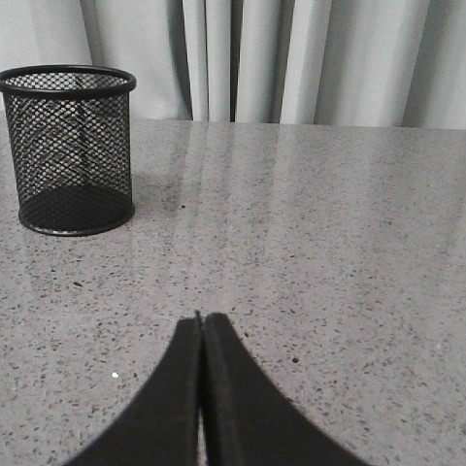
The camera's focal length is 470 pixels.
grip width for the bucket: 7.4cm
